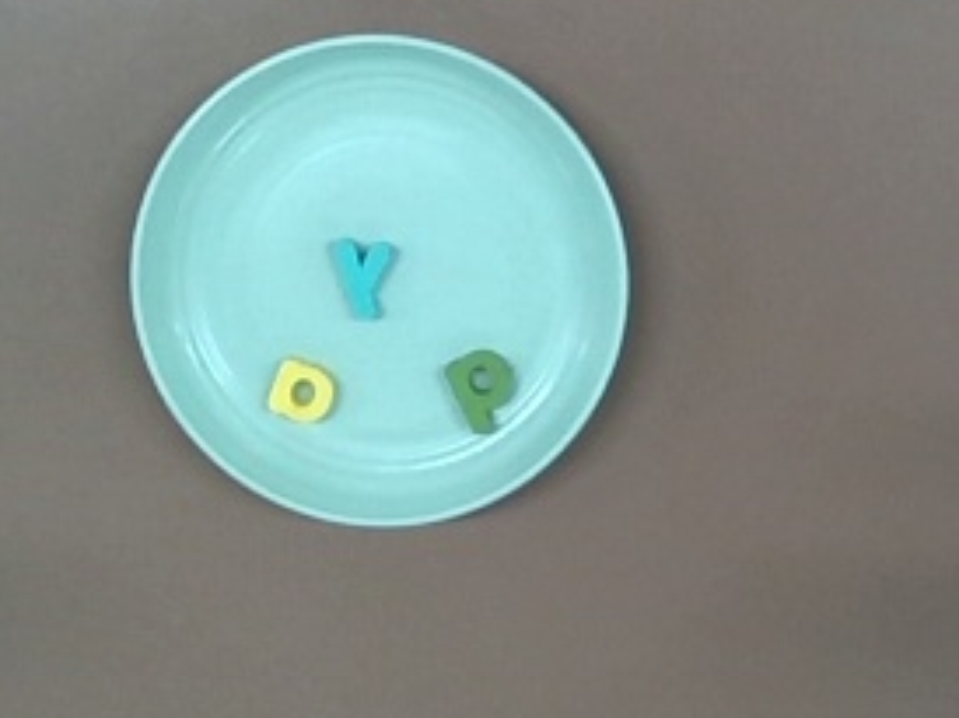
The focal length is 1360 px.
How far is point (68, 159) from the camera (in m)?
0.564
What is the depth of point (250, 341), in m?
0.568
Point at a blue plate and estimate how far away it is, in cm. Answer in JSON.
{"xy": [383, 250], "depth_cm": 55.9}
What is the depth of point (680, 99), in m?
0.556
